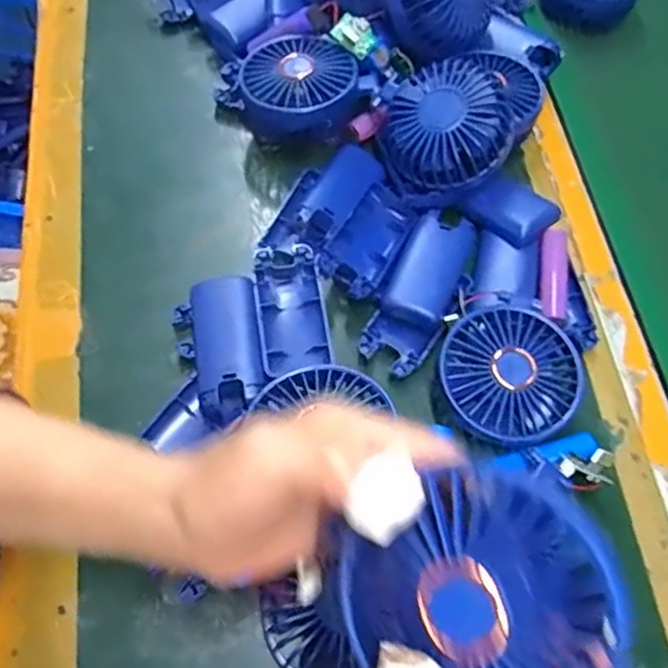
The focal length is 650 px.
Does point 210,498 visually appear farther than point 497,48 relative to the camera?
No

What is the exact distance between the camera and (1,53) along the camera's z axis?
1.273 meters

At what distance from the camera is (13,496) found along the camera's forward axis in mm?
274

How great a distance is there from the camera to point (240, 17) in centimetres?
58.1

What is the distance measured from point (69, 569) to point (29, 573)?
0.072 ft

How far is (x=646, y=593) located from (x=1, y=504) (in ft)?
1.168

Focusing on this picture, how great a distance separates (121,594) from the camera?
368mm

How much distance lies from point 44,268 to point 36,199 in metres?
0.062

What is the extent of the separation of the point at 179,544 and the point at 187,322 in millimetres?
222

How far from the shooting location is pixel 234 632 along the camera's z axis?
36.3 cm

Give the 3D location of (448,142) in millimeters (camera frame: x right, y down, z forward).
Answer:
(78, -131, 458)

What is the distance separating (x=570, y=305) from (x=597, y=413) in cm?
7.9

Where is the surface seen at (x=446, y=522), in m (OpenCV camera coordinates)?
(0.035, 0.059, 0.201)

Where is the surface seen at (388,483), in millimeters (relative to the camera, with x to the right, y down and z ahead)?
(17, 47, 202)

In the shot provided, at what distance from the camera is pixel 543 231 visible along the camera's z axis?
47.4 centimetres

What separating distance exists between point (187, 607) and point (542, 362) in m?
0.264

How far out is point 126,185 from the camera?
51.7cm

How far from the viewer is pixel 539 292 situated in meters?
0.465

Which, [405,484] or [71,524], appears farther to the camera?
[71,524]

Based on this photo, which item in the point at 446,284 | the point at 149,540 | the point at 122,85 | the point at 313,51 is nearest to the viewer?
the point at 149,540

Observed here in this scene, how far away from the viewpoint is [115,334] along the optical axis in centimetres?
44.2

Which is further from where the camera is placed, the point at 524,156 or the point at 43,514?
the point at 524,156

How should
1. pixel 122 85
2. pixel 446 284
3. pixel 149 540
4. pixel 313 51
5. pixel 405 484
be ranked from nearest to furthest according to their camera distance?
pixel 405 484
pixel 149 540
pixel 446 284
pixel 313 51
pixel 122 85
